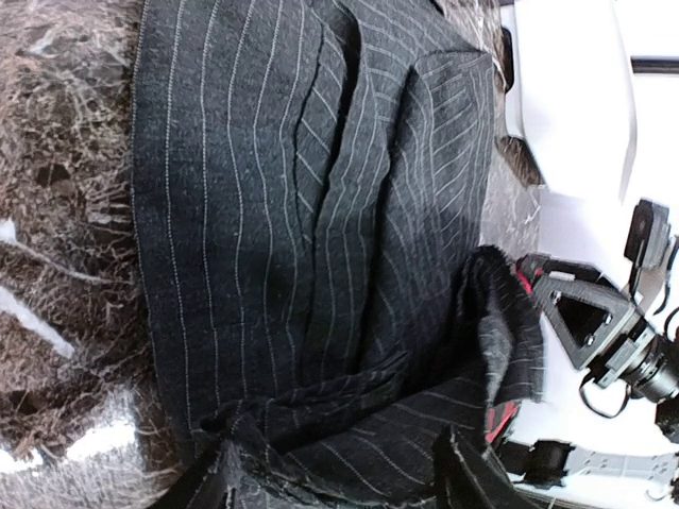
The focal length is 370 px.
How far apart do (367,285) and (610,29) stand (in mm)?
444

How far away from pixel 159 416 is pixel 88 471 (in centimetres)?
3.4

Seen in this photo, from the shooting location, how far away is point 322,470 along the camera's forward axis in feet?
0.41

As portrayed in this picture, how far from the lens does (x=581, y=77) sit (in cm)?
33.1

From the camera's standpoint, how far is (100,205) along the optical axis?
0.09m

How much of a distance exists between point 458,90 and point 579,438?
2.744 ft

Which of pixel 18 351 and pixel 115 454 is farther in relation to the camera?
pixel 115 454

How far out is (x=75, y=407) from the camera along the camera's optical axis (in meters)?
0.09

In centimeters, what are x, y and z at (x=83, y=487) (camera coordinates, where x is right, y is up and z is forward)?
(-8.7, -7.9, 8.4)

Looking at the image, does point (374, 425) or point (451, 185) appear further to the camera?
point (451, 185)

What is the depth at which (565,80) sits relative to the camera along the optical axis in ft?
1.14

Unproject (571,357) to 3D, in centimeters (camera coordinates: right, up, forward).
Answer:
(17.4, -7.6, 22.8)

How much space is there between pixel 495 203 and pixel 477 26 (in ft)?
0.67

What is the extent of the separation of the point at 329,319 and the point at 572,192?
60.7 cm

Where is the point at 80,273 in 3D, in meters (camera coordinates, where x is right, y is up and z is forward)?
(-0.076, -0.006, 0.088)

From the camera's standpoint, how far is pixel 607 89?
1.010 ft

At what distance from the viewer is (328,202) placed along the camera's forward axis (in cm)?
14.6

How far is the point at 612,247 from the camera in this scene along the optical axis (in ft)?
1.98

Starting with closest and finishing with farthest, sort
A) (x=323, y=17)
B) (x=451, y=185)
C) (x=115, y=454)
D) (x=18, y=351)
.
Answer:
(x=18, y=351) < (x=115, y=454) < (x=323, y=17) < (x=451, y=185)

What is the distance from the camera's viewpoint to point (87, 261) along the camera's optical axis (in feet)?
0.29

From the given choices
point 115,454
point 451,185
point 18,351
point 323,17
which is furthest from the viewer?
point 451,185

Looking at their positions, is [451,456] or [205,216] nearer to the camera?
[451,456]

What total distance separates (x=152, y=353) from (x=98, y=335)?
0.067 feet
